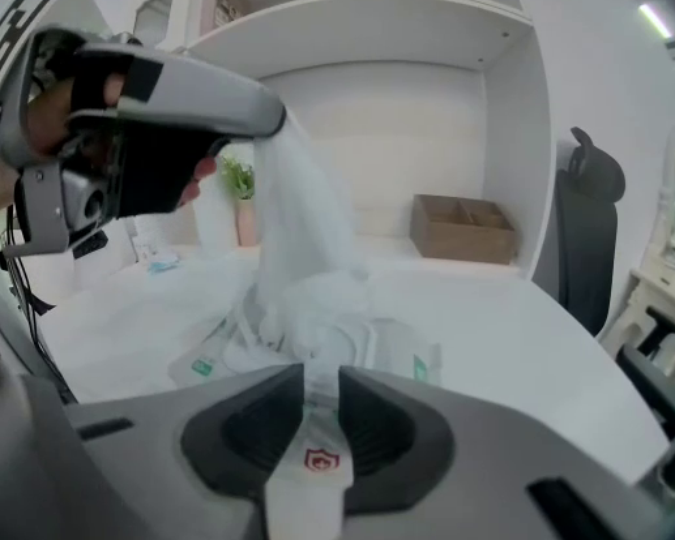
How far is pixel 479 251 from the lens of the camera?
343 millimetres

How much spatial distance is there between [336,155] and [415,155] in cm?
21.1

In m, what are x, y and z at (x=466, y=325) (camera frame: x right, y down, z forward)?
(0.155, 0.066, 0.209)

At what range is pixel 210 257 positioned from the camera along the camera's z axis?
41.9cm

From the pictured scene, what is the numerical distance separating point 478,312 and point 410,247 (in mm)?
240

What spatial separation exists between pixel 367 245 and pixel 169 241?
62.2cm

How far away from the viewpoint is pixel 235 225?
492 mm

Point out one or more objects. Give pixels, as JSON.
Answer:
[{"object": "pack", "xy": [408, 354]}, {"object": "wet wipe", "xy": [302, 205]}]

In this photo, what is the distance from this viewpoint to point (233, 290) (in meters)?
0.295

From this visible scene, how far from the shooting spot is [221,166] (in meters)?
0.385

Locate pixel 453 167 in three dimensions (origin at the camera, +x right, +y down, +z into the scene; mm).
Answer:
(310, -271, 451)

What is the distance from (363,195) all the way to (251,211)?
30.7cm

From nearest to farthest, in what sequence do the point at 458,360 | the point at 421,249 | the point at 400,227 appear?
1. the point at 458,360
2. the point at 421,249
3. the point at 400,227

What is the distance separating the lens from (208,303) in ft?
0.853

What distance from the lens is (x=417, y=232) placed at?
43.2 centimetres

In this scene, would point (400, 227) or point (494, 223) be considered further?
point (400, 227)

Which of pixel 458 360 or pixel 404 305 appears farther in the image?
pixel 404 305

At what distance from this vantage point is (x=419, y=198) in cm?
41.1
